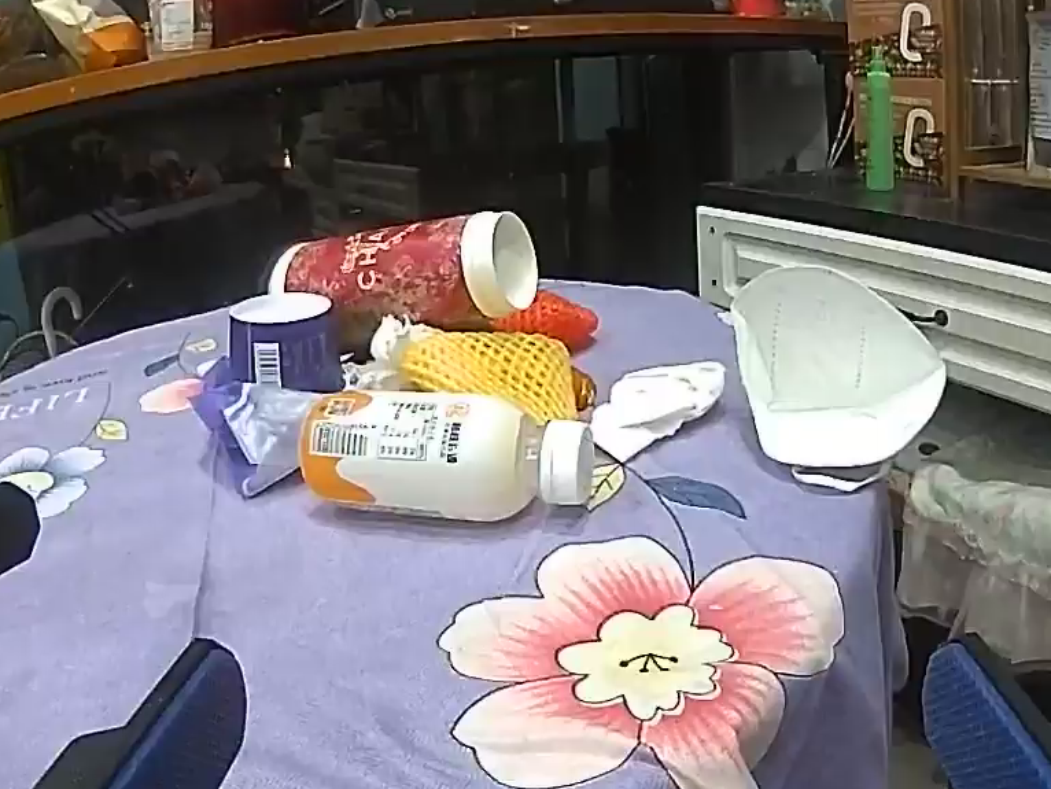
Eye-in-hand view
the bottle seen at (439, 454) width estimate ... 6 centimeters
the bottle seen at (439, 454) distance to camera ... 39 centimeters
